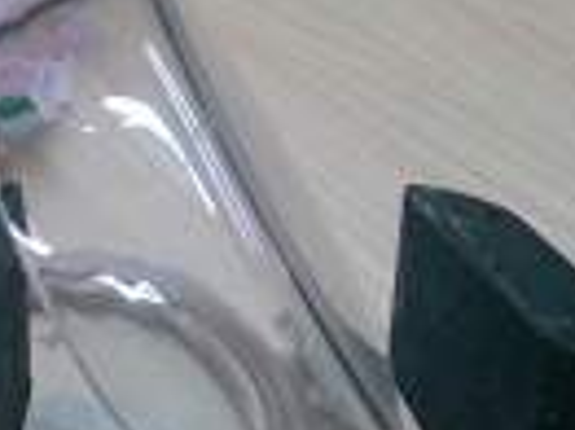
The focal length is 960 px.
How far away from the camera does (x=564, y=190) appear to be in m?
0.344

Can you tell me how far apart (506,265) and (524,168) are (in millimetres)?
268

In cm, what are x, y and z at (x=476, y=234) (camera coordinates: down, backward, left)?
(0.2, -9.4, -1.7)

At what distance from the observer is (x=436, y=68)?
1.237 feet

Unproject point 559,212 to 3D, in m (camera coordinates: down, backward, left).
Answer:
(-0.001, -0.337, -0.089)

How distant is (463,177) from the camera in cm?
34.0

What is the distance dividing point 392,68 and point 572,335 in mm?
303

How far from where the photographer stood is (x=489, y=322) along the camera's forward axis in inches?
3.41

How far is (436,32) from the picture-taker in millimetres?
392

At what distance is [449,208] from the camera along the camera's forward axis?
100mm

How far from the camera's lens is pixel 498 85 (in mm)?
376

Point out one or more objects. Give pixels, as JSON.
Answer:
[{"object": "lid", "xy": [168, 252]}]

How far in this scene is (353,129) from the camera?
13.65 inches
